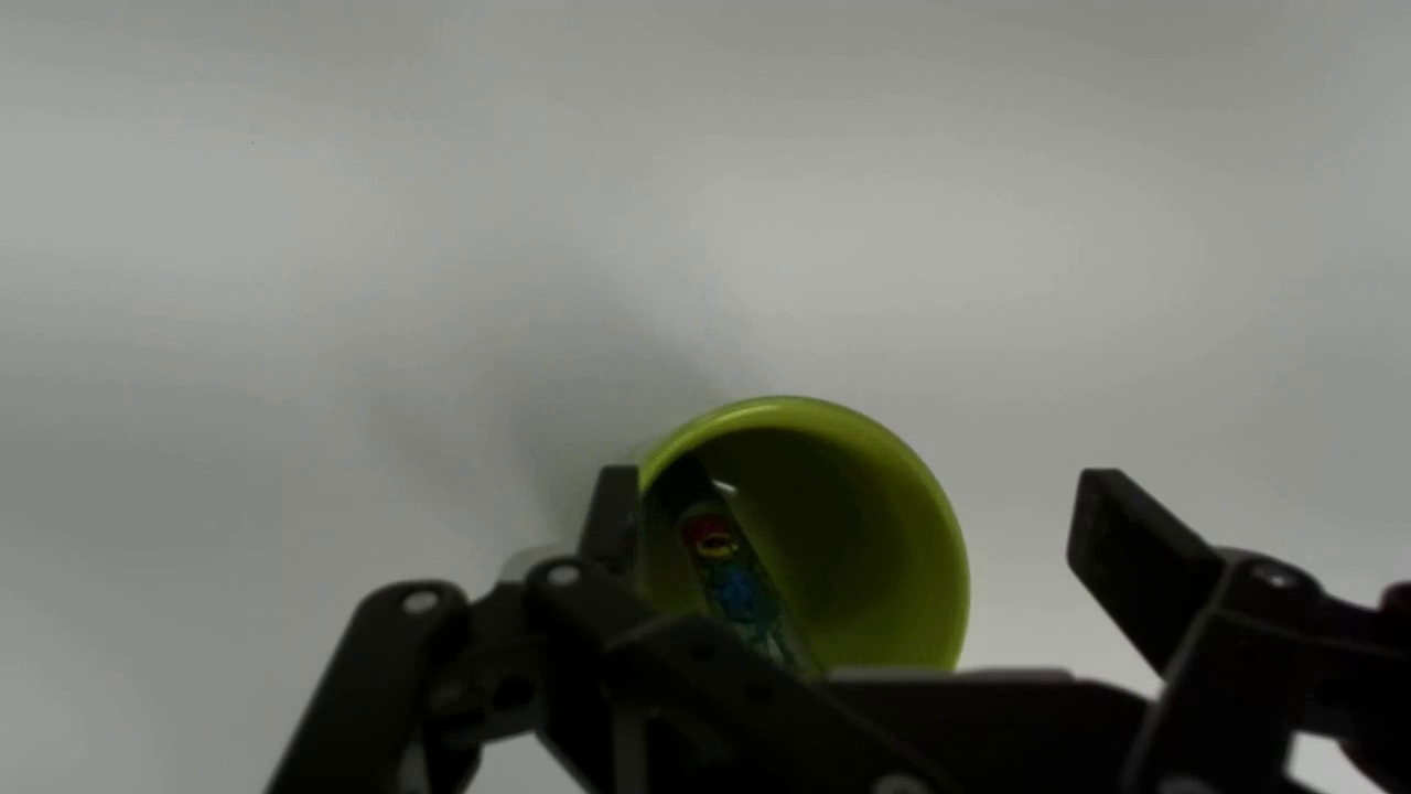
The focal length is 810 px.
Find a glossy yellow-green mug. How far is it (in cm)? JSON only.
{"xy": [840, 505], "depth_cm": 24.1}
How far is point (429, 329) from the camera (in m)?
0.262
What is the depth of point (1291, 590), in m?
0.112
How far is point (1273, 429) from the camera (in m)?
0.309
